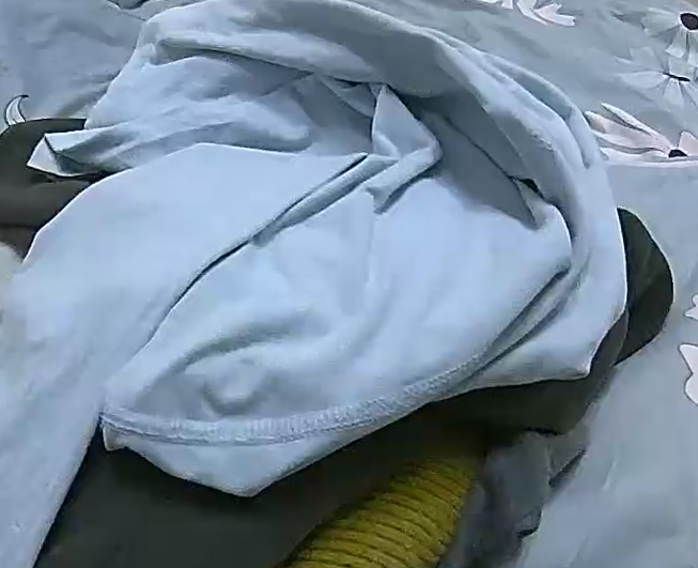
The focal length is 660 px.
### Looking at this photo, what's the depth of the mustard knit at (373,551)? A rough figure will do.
It's 0.22 meters away.

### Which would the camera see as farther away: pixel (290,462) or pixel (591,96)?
Pixel (591,96) is the more distant one.

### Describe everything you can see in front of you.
A crumpled pale blue garment with a stitched hem lies on top of a pile of fabric. Beneath it are dark cloth, a mustard-yellow ribbed knit and some grey material. The pile rests on a grey-blue sheet printed with white flowers.

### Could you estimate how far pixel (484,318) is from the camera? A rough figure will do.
Around 0.21 meters.

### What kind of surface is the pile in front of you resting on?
Flower-patterned fabric, like a bedsheet

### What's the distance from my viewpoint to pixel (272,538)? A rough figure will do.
Looks like 0.20 meters.

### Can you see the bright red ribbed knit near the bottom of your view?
The ribbed knit near the bottom is mustard yellow, not red.

